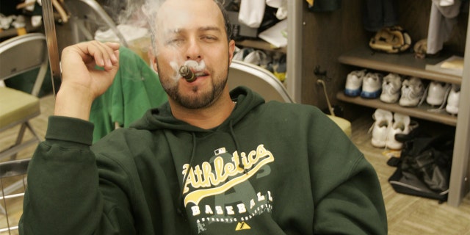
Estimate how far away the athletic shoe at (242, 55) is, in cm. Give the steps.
Opposite edges: (233, 58), (254, 49)
Actual size across the view ≈ 14.3 cm
Apparent size = √((254 − 233)² + (58 − 49)²) = 23 px
Focal length ≈ 570 px
Distance from the camera = focal length × actual size ÷ apparent size = 570 × 14.3 ÷ 23 = 354.4 cm
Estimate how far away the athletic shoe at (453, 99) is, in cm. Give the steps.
Opposite edges: (455, 84), (451, 114)
Actual size across the view ≈ 15.2 cm
Apparent size = √((455 − 451)² + (114 − 84)²) = 30 px
Distance from the camera = focal length × actual size ÷ apparent size = 570 × 15.2 ÷ 30 = 288.8 cm
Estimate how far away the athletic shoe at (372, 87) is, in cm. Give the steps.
Opposite edges: (371, 72), (371, 98)
Actual size across the view ≈ 15.4 cm
Apparent size = 98 − 72 = 26 px
Distance from the camera = focal length × actual size ÷ apparent size = 570 × 15.4 ÷ 26 = 337.6 cm
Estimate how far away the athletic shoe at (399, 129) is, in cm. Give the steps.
Opposite edges: (404, 114), (393, 149)
Actual size across the view ≈ 20.8 cm
Apparent size = √((404 − 393)² + (149 − 114)²) = 37 px
Distance from the camera = focal length × actual size ÷ apparent size = 570 × 20.8 ÷ 37 = 320.4 cm
